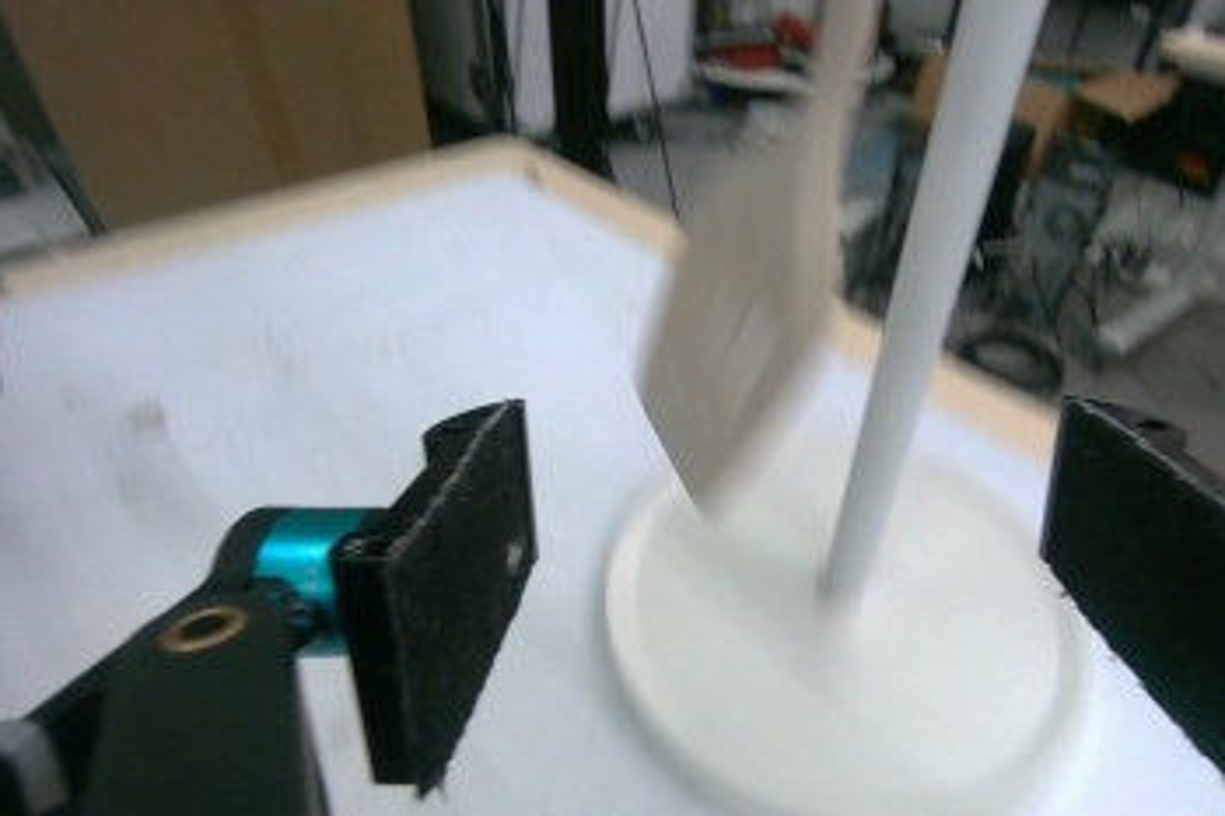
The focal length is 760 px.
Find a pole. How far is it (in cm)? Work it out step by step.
Pixel: (922, 295)
Endpoints: (894, 289), (955, 308)
Size in the image = sqrt((955 - 894)^2 + (308 - 289)^2) = 64 px
True size ≈ 1.9 cm
Depth = focal length * true size / size in the image = 760 * 1.9 / 64 = 22.6 cm
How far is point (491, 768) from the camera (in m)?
0.273
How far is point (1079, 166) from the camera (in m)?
1.600
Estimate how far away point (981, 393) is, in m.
0.480
